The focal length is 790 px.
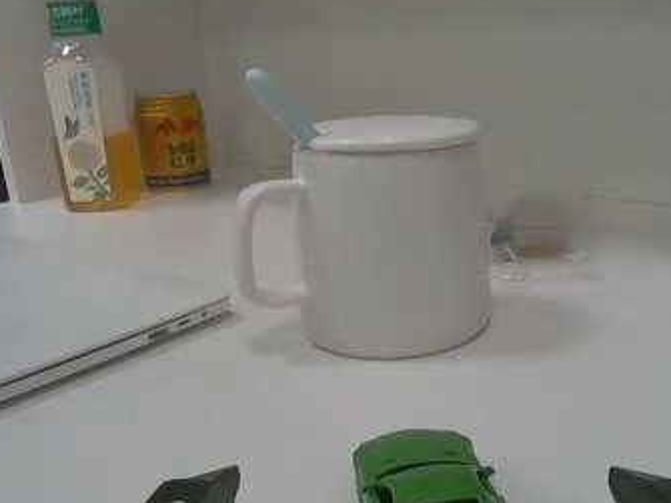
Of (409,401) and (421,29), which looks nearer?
(409,401)

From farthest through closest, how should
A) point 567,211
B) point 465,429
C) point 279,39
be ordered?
point 279,39 > point 567,211 > point 465,429

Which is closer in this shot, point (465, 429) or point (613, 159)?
point (465, 429)

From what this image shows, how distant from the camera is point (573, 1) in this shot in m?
0.591

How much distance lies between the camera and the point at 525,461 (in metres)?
0.252

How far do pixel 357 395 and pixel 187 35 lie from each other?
66.7cm

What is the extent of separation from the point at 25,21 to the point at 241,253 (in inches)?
20.69

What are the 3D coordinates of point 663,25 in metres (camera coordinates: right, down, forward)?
(0.232, -0.160, 0.550)

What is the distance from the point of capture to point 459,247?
1.120 feet

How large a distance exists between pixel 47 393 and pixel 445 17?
0.475m

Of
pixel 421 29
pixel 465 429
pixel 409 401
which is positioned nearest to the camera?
pixel 465 429

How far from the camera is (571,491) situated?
0.763ft

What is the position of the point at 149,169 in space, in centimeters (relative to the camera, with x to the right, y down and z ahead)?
(-17.4, -7.6, 75.6)

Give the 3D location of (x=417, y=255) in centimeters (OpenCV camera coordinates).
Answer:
(3.5, 0.2, 33.2)

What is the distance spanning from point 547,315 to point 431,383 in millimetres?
93

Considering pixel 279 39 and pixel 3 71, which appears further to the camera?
pixel 279 39

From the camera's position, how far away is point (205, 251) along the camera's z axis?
0.551m

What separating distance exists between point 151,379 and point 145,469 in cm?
7.8

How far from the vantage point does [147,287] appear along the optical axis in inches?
16.98

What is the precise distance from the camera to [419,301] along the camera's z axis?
0.336 meters

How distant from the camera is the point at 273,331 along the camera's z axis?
0.385 metres

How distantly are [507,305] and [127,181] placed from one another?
16.61 inches

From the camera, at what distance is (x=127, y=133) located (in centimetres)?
70.7
